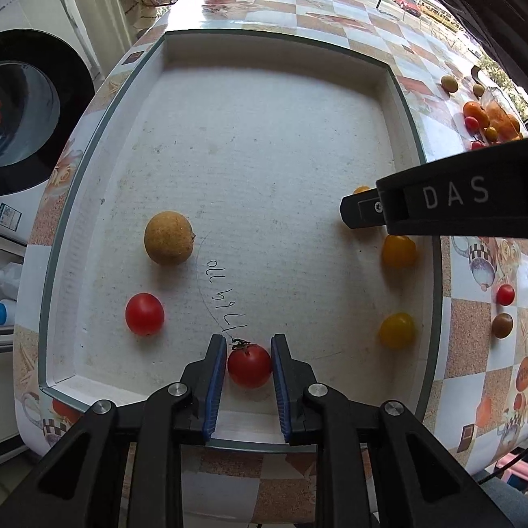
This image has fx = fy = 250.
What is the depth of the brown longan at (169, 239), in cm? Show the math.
True span ≈ 2.7 cm
Edges: (169, 210), (169, 265)
Span in pixels = 265 − 210 = 55 px
Depth = focal length × true span ÷ span in pixels = 250 × 2.7 ÷ 55 = 12.3 cm
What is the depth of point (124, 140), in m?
0.15
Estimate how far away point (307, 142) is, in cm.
15.1
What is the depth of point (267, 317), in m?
0.13
